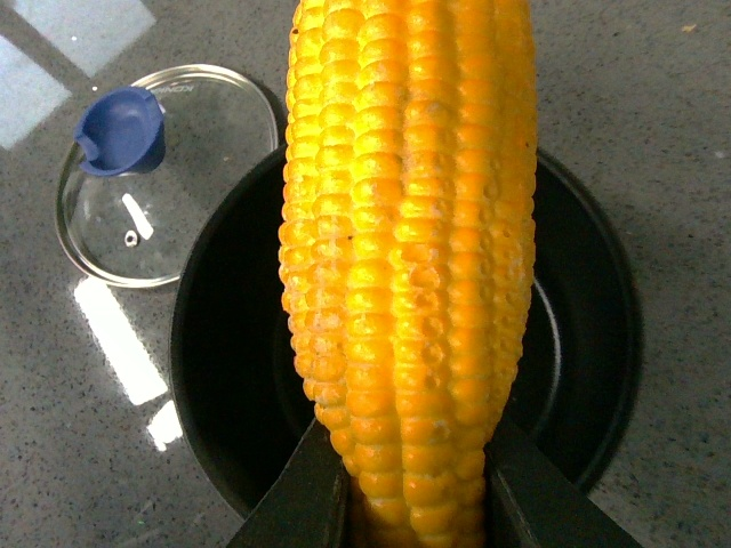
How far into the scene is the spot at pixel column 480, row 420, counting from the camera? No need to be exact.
7 centimetres
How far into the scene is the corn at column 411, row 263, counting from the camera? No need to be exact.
7 centimetres
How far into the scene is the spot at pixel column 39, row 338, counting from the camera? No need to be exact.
29 centimetres
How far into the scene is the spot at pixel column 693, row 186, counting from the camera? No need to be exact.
23 centimetres
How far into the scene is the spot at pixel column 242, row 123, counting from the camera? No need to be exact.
30 centimetres
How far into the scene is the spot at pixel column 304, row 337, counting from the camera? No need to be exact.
8 centimetres
